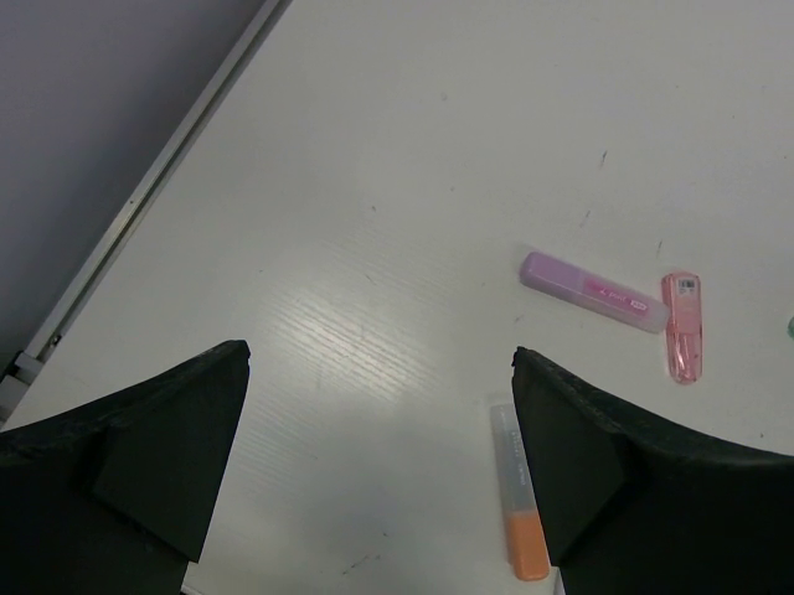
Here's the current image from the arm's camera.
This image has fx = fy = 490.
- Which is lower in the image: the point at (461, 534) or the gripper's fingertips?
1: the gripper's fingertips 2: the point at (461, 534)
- 2: the point at (461, 534)
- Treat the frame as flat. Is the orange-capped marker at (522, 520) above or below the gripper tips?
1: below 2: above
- 1: below
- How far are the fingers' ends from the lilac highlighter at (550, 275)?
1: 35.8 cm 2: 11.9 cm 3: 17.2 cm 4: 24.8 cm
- 4: 24.8 cm
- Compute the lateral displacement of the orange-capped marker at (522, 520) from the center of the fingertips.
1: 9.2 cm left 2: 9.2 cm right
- 2: 9.2 cm right
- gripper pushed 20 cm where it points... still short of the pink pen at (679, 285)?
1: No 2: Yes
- 1: No
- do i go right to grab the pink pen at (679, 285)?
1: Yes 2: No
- 1: Yes
